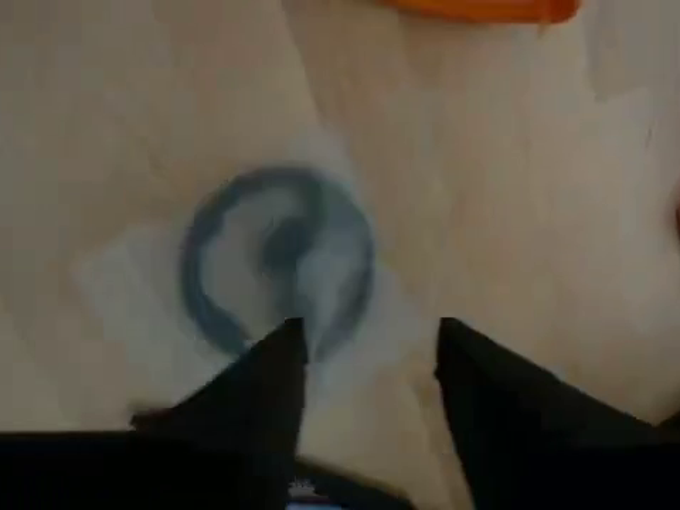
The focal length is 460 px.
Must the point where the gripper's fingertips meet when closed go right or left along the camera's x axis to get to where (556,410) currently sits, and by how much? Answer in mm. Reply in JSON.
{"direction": "right", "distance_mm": 21}

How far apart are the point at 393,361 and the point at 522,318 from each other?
6.8cm

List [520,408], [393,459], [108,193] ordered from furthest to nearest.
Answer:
[393,459] → [108,193] → [520,408]

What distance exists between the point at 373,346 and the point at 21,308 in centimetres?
13.4

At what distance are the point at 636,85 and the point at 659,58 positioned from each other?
0.02 metres

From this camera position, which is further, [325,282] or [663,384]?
[663,384]

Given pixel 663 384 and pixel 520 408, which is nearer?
pixel 520 408

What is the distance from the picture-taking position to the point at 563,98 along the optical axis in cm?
20.7

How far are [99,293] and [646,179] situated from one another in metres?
0.25

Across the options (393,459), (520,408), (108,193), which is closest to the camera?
(520,408)

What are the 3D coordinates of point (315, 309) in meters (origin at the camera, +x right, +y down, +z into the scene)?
(-0.010, 0.022, 0.188)

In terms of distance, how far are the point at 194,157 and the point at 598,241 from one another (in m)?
0.19

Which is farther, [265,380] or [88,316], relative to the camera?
[88,316]

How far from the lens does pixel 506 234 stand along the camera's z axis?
0.21 meters

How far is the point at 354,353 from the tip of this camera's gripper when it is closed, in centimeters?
9.0

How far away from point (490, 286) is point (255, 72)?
13.6 centimetres

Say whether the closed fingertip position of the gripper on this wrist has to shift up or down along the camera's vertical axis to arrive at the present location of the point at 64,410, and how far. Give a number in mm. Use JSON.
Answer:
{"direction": "down", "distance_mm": 39}

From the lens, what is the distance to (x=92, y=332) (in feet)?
0.55

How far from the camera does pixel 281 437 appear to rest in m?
0.07

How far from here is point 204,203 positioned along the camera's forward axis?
16.8 cm

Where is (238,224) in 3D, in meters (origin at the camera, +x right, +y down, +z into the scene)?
(-0.038, -0.011, 0.173)

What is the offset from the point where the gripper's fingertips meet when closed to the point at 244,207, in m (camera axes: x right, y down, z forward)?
(-0.045, -0.037, 0.063)

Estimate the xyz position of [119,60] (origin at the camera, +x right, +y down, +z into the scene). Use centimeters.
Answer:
(-7.5, -6.6, 15.3)

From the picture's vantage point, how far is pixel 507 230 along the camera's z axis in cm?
20.9

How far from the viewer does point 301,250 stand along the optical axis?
7.15 inches

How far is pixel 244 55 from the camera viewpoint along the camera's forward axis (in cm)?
16.5

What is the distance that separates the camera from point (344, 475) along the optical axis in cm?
20.7
